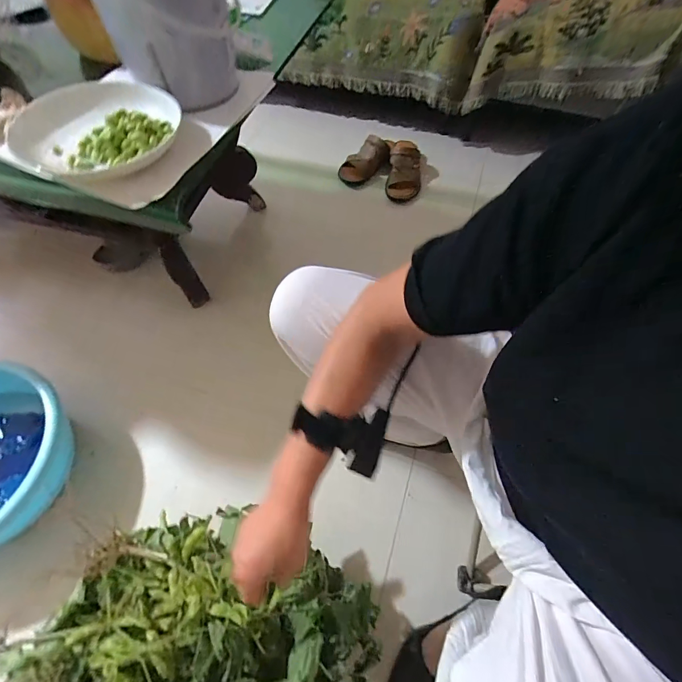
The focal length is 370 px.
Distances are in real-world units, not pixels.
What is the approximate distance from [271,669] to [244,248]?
106.6cm

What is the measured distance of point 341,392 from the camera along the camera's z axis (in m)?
0.349

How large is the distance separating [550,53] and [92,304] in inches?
56.66

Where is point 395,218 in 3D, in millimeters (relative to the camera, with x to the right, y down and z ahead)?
(188, -418, 1262)

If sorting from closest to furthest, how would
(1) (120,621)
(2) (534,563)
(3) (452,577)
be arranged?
(2) (534,563) < (1) (120,621) < (3) (452,577)

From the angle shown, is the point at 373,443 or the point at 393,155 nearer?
the point at 373,443

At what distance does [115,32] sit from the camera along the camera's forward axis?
0.413 m

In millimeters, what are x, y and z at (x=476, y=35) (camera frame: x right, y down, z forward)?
(450, -1017, 1227)

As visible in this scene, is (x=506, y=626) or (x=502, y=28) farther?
(x=502, y=28)

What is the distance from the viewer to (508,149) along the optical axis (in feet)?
4.413

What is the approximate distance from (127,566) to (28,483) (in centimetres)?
30.0

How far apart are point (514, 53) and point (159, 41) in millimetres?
1119

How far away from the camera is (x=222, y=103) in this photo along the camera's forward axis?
50.4 cm

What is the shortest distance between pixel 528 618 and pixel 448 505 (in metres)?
0.389

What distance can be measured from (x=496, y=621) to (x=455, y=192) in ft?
3.944

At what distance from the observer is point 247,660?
17.27 inches

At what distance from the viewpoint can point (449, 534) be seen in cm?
68.2

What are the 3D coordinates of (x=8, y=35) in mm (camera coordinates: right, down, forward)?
(-529, -487, 587)

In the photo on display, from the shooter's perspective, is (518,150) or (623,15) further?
(518,150)

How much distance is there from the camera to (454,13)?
122.2 cm

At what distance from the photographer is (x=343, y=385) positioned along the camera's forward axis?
0.349 meters

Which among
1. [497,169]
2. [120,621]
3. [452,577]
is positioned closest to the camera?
[120,621]

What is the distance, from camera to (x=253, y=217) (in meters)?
1.152
